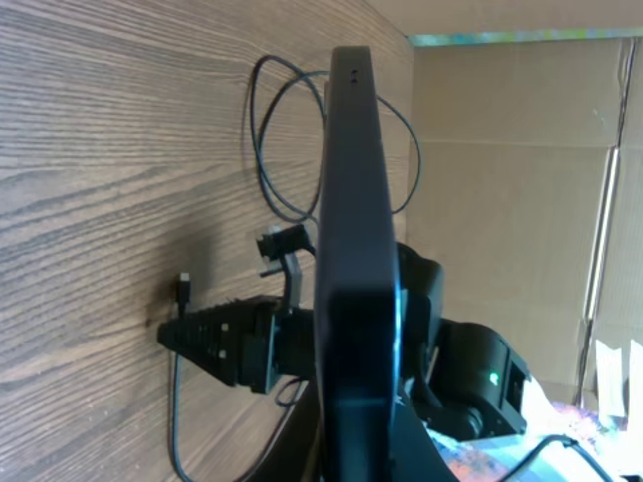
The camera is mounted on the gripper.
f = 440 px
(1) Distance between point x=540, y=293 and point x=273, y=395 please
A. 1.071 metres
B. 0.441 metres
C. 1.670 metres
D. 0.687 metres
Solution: D. 0.687 metres
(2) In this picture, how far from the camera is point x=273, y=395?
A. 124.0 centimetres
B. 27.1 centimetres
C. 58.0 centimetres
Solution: C. 58.0 centimetres
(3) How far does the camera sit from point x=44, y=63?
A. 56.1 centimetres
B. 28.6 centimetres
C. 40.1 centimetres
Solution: B. 28.6 centimetres
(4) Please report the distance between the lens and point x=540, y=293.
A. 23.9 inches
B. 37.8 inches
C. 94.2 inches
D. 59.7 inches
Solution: B. 37.8 inches
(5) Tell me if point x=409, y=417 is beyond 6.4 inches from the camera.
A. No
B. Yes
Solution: A. No
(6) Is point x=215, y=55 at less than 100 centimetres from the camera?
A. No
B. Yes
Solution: B. Yes
